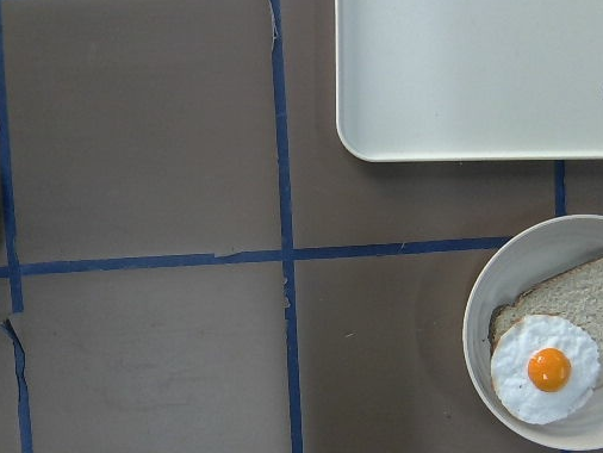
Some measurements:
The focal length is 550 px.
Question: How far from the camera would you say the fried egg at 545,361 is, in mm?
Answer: Maybe 457 mm.

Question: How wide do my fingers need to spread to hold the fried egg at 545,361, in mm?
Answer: It's about 90 mm across.

